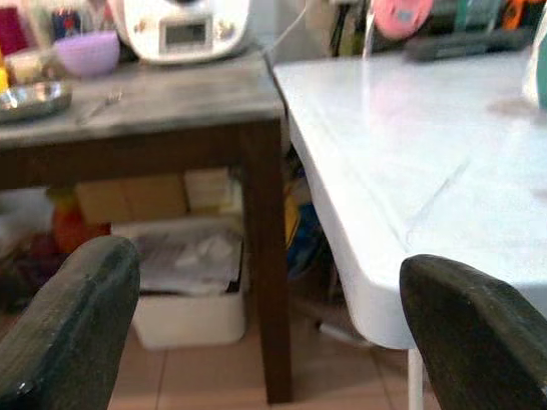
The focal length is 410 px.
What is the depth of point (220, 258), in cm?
100.8
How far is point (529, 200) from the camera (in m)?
0.275
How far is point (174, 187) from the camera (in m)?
1.121
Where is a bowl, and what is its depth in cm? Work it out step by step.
Position in the image: (86, 54)
Opposite edges: (59, 60), (120, 49)
Size in the image = √((120 − 59)² + (60 − 49)²) = 62 px
Physical size ≈ 12.9 cm
Distance = focal length × physical size / size in the image = 410 × 12.9 / 62 = 85.3 cm
